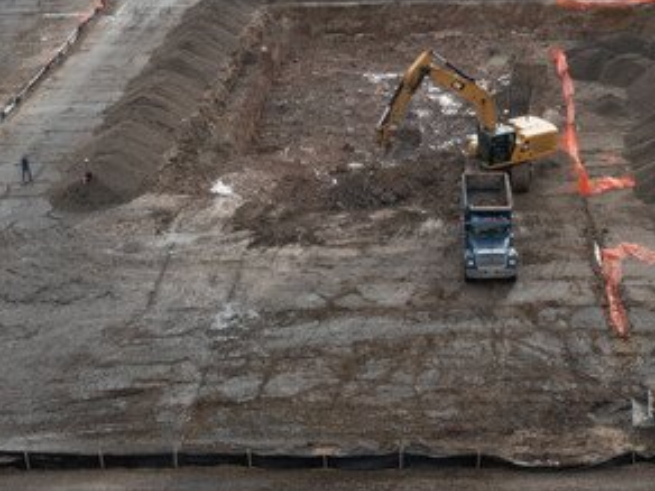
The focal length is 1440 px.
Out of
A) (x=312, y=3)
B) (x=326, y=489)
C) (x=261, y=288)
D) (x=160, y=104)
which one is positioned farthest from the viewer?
(x=312, y=3)

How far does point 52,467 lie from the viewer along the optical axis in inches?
1155

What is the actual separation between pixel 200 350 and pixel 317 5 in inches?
1205

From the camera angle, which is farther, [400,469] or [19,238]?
[19,238]

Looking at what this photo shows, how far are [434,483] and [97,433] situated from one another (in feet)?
23.9

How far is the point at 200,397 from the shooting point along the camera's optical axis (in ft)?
104

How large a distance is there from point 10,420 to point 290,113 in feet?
77.7

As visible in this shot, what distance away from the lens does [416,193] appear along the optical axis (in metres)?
42.6

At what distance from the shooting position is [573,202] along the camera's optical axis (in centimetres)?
4156

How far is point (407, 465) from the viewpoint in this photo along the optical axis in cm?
2878

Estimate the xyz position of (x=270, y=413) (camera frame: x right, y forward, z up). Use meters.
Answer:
(-1.22, 31.06, -3.59)

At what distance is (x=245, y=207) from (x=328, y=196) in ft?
8.74

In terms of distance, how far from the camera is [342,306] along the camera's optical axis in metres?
35.8

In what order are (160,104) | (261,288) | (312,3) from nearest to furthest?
(261,288) < (160,104) < (312,3)

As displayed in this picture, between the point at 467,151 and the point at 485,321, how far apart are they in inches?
437

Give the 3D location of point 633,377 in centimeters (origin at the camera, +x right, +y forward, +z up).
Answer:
(679, 3187, -294)

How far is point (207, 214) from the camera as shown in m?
41.4

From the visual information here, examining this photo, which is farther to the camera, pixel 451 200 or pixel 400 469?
pixel 451 200

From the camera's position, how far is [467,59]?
55.7m

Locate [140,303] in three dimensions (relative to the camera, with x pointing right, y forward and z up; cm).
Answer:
(-464, 3612, -144)

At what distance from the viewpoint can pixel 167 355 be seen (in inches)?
1326

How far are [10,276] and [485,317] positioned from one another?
1247 cm

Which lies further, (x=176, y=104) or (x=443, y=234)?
(x=176, y=104)
